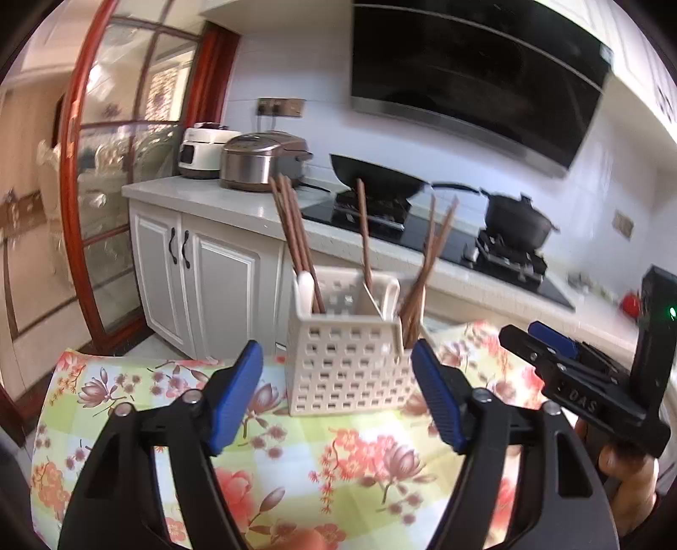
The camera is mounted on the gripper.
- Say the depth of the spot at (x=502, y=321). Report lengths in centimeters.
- 48.7 cm.
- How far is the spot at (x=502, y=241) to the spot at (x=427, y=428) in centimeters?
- 58.1 cm.
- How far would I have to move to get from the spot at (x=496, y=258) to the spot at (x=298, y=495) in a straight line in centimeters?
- 71.3 cm.
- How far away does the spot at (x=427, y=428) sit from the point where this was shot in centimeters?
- 26.6 cm.
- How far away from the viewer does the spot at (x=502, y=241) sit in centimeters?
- 62.6 cm.
